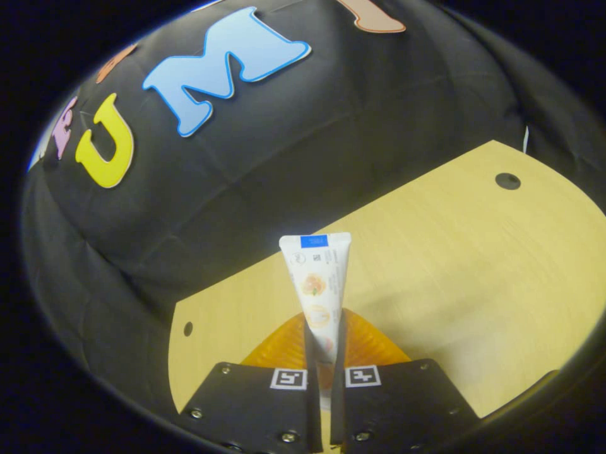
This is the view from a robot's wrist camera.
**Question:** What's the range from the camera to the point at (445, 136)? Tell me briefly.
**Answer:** The scene depth at the point at (445, 136) is 14.5 inches.

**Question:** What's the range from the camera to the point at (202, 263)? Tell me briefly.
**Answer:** The scene depth at the point at (202, 263) is 24.5 inches.

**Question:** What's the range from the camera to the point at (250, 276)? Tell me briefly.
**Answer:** The scene depth at the point at (250, 276) is 16.7 inches.

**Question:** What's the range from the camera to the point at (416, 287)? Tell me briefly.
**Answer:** The scene depth at the point at (416, 287) is 8.9 inches.

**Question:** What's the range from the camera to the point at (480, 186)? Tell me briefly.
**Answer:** The scene depth at the point at (480, 186) is 10.9 inches.

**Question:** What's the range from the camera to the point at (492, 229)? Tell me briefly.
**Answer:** The scene depth at the point at (492, 229) is 8.3 inches.

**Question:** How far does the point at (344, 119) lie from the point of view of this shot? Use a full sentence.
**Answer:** Seen from the camera, the point at (344, 119) lies at a depth of 14.1 inches.

